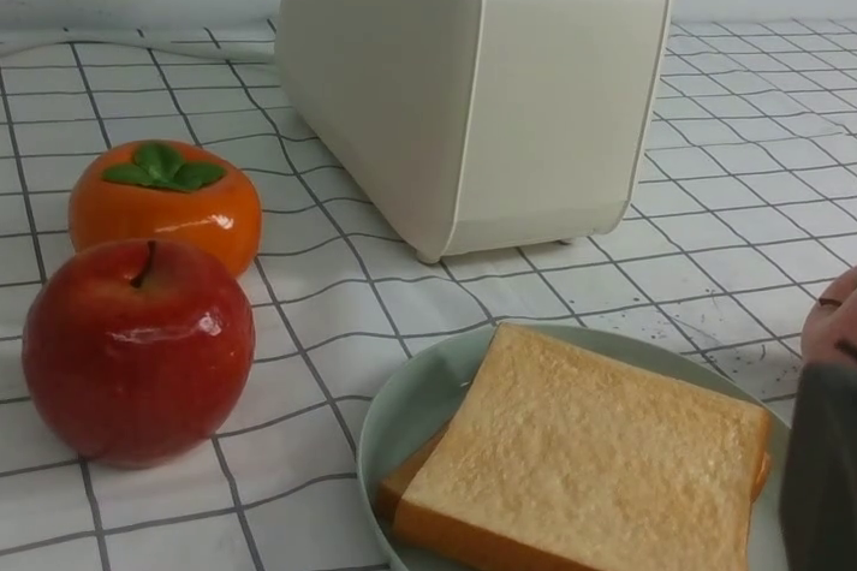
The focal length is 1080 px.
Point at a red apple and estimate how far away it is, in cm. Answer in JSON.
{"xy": [137, 328], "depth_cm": 36.3}
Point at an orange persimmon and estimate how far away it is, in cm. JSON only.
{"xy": [159, 190], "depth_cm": 45.8}
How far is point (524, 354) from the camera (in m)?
0.437
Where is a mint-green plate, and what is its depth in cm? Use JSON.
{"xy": [416, 404], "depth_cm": 43.8}
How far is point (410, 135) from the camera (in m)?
0.522
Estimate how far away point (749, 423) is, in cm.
41.8
